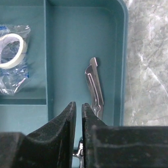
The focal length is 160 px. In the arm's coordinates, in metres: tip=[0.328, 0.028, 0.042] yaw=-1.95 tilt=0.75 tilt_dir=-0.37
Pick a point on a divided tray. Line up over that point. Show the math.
Divided tray: pixel (124, 51)
Spot straight below the gripper: (82, 97)
Gap right in the picture ≈ 0.041 m
Gap up in the picture ≈ 0.050 m
Picture right, in the arm's axes = (cos(yaw), sin(yaw)) = (cos(-1.95), sin(-1.95)) = (-0.370, -0.929)
Picture up, in the arm's axes = (-sin(yaw), cos(yaw)) = (0.929, -0.370)
Move = gap right × picture right + gap up × picture up = 0.041 × (-0.370, -0.929) + 0.050 × (0.929, -0.370) = (0.031, -0.057) m
Target = tip + move = (0.328, 0.028) + (0.031, -0.057) = (0.359, -0.029) m
Length of the move = √(0.031² + (-0.057)²) = 0.065 m
Already lined up (within 0.02 m)? 0.065 ≥ 0.02, so no
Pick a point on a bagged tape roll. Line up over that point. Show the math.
Bagged tape roll: pixel (7, 51)
Spot straight below the gripper: (82, 97)
Gap right in the picture ≈ -0.081 m
Gap up in the picture ≈ 0.051 m
Picture right, in the arm's axes = (cos(yaw), sin(yaw)) = (cos(-1.95), sin(-1.95)) = (-0.370, -0.929)
Picture up, in the arm's axes = (-sin(yaw), cos(yaw)) = (0.929, -0.370)
Move = gap right × picture right + gap up × picture up = -0.081 × (-0.370, -0.929) + 0.051 × (0.929, -0.370) = (0.077, 0.056) m
Target = tip + move = (0.328, 0.028) + (0.077, 0.056) = (0.405, 0.084) m
Length of the move = √(0.077² + 0.056²) = 0.095 m
Already lined up (within 0.02 m)? 0.095 ≥ 0.02, so no
